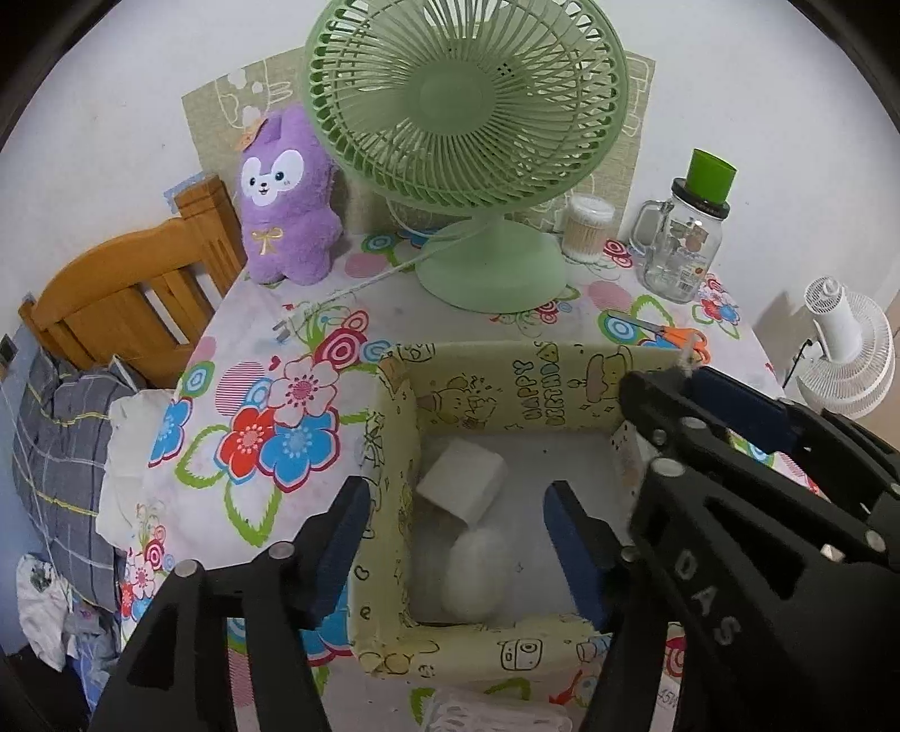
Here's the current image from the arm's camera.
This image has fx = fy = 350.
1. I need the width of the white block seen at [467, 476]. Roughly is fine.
About 43 mm, judging by the image.
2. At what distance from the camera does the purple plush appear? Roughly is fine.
The purple plush sits about 315 mm away.
